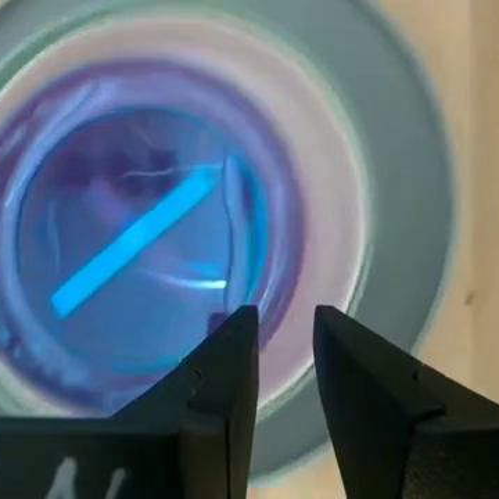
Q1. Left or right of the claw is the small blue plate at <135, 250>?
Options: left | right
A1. left

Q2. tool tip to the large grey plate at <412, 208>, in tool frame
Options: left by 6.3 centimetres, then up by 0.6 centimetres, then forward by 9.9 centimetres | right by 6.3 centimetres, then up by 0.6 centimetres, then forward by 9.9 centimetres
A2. right by 6.3 centimetres, then up by 0.6 centimetres, then forward by 9.9 centimetres

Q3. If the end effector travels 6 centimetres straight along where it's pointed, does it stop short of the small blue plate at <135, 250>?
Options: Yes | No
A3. Yes

